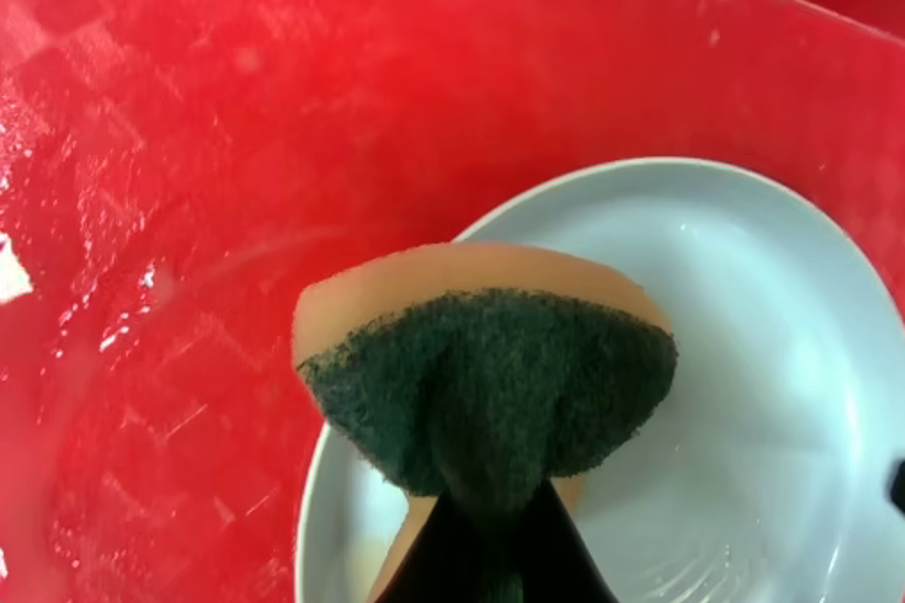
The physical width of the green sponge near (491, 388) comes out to 3.8 centimeters.
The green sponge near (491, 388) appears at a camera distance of 7.6 centimeters.
